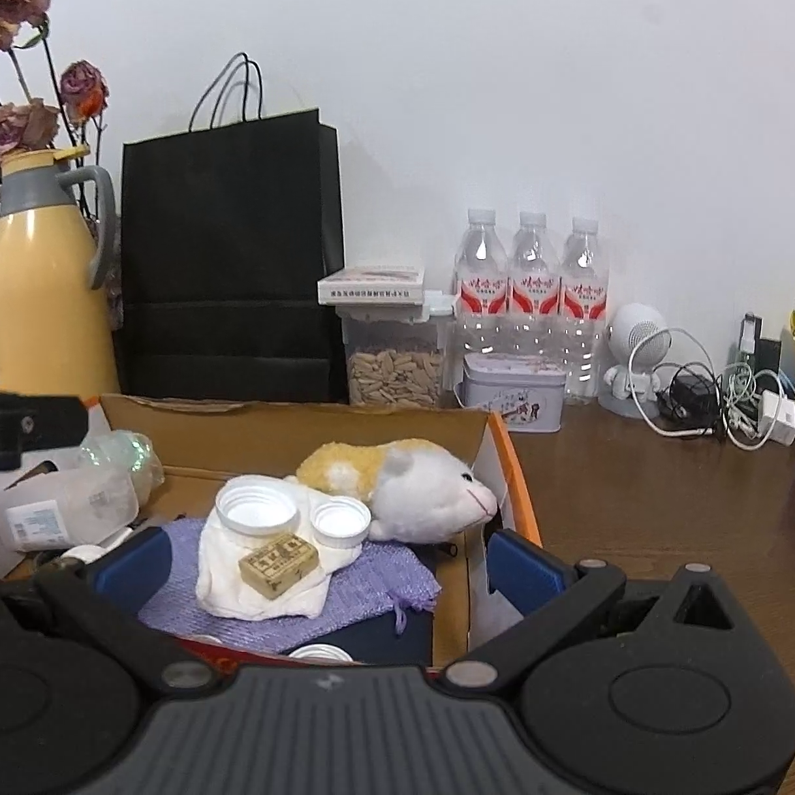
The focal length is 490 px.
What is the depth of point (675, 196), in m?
0.454
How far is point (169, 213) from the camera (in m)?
0.494
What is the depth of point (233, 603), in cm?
20.1
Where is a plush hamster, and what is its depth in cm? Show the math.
Location: (422, 495)
Edge pixels: (397, 442), (397, 540)
Apparent size = 540 - 442 = 98 px
Real size ~ 4.9 cm
Distance = focal length * real size / apparent size = 490 * 4.9 / 98 = 24.5 cm
